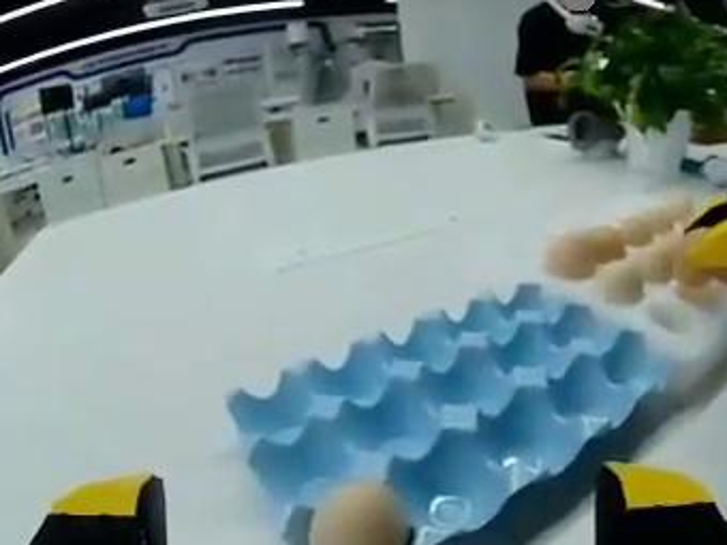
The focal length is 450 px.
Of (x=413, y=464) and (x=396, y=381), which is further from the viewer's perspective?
(x=396, y=381)

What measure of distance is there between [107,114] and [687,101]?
550.8 cm

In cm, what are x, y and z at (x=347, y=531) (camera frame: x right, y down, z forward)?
(-0.6, 9.5, 14.8)

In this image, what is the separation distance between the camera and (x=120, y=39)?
16.390 ft

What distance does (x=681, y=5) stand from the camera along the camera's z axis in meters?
0.558

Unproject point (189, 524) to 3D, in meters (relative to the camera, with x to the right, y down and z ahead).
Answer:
(-0.091, 0.131, 0.198)

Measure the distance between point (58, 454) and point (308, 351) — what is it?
204 mm

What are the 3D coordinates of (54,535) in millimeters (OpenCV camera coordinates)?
(-64, 55, 66)

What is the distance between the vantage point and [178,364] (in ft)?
1.108

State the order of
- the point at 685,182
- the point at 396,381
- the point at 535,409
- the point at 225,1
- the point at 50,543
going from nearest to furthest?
the point at 50,543, the point at 535,409, the point at 396,381, the point at 685,182, the point at 225,1

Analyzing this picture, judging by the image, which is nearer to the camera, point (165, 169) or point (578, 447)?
point (578, 447)

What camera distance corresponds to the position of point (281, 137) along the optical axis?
2705 mm

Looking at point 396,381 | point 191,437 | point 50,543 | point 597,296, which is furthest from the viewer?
point 597,296

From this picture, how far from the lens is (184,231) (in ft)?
2.181

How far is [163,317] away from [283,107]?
2.819 metres

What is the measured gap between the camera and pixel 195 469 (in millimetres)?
235

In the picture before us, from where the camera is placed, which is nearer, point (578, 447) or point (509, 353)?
point (578, 447)

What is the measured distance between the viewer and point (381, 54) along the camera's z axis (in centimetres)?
609.5

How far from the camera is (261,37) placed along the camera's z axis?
226.12 inches

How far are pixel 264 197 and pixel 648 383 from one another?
0.697 m

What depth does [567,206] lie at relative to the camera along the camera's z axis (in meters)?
0.583

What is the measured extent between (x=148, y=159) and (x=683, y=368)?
8.386 ft

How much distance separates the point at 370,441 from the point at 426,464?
0.119 ft
